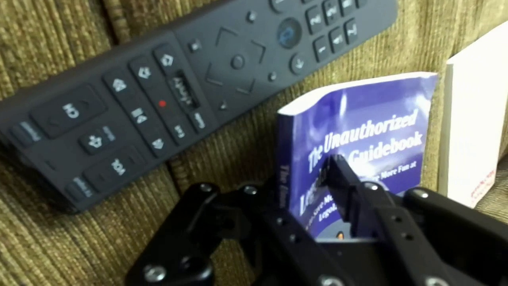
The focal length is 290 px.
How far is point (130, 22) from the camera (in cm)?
11.3
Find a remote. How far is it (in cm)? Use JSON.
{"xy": [96, 124], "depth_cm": 9.8}
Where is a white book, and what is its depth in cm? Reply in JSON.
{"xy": [477, 66], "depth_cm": 24.4}
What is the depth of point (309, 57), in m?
0.132
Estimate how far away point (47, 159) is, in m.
0.095
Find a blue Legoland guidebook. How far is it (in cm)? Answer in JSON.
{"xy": [358, 119], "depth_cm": 16.7}
